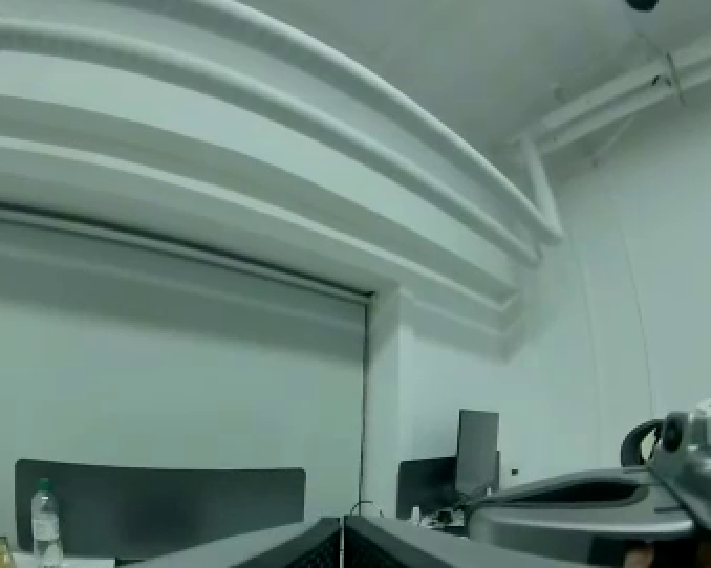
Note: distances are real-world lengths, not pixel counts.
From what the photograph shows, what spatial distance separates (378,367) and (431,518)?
716mm

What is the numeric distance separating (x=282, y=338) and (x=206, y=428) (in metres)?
0.473

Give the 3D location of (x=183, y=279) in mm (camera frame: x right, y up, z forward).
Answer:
(-651, 37, 1134)

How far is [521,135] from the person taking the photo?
2015 mm

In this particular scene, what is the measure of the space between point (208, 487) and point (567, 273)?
7.482 feet

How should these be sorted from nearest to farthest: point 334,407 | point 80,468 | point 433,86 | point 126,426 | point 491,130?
point 80,468 → point 126,426 → point 334,407 → point 433,86 → point 491,130

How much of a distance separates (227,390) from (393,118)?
1.085 meters

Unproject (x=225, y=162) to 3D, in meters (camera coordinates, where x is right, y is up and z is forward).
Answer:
(-0.468, 0.462, 1.129)

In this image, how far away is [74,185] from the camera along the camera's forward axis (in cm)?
83.0

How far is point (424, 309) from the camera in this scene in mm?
1606

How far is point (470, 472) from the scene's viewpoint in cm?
107.0

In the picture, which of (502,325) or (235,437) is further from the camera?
(502,325)

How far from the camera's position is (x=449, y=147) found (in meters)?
1.078

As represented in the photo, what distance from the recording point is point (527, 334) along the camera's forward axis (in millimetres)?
1959

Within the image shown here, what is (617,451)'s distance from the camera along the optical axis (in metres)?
1.290

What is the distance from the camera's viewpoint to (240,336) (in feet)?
3.885

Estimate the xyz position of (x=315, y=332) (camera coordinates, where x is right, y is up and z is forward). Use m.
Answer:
(-0.178, -0.211, 1.389)

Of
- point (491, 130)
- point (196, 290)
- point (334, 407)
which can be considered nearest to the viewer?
point (196, 290)

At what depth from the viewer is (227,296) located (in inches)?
47.84

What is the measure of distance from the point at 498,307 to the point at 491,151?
1198 millimetres

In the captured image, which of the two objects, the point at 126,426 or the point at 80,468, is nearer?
the point at 80,468

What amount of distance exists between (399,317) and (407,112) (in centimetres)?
83.8

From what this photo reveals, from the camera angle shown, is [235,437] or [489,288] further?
[489,288]
